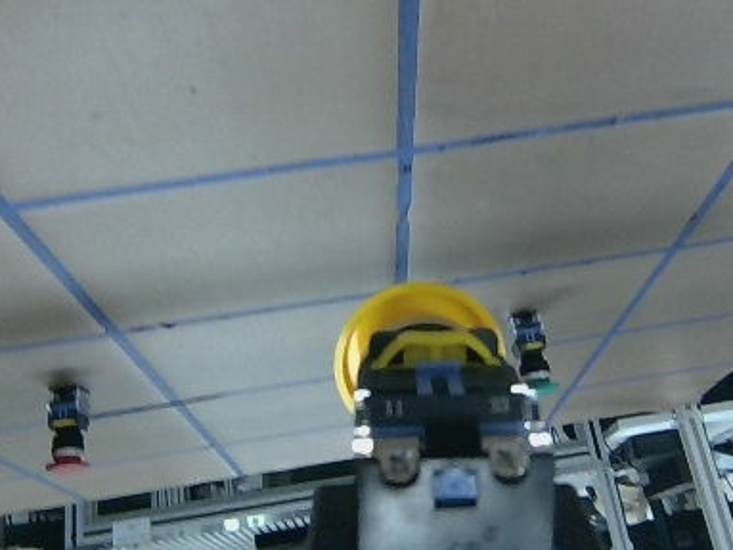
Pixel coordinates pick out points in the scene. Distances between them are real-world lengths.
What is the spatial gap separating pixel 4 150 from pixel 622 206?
0.434 meters

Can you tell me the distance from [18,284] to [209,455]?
0.647 m

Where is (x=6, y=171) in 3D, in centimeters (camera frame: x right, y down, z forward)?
(-20.0, -5.7, 49.2)

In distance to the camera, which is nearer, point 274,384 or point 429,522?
point 429,522

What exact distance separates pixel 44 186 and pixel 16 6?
15.8cm

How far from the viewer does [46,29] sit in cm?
38.9

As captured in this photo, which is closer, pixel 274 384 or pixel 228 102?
pixel 228 102

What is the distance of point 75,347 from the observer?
0.764 metres

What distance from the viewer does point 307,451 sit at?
130.4 centimetres

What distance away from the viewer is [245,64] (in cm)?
43.5

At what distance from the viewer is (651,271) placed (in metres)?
0.813

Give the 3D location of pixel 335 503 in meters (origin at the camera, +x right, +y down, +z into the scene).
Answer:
(-0.005, 0.036, 0.145)

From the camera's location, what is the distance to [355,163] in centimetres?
54.5

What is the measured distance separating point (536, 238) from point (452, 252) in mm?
68

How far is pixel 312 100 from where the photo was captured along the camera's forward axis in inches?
18.63

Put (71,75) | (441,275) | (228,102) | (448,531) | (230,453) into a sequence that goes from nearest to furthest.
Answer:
1. (448,531)
2. (71,75)
3. (228,102)
4. (441,275)
5. (230,453)

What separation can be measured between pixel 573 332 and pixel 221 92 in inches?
23.82

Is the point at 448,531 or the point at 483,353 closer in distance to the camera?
the point at 448,531

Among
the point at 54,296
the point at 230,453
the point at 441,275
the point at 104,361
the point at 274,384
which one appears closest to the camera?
the point at 54,296

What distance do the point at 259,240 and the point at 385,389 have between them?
1.583 ft

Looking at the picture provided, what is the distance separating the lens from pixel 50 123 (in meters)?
0.457

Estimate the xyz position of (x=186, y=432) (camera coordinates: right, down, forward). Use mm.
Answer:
(-217, 188, 1086)

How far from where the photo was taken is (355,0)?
40.3 centimetres
